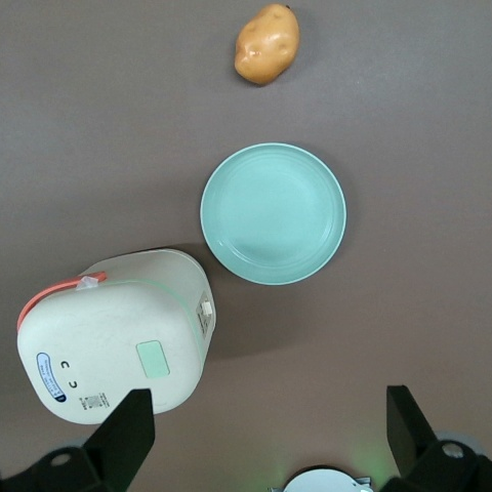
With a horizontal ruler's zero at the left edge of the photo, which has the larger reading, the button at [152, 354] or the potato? the potato
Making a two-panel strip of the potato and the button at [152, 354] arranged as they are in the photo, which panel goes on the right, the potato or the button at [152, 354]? the potato
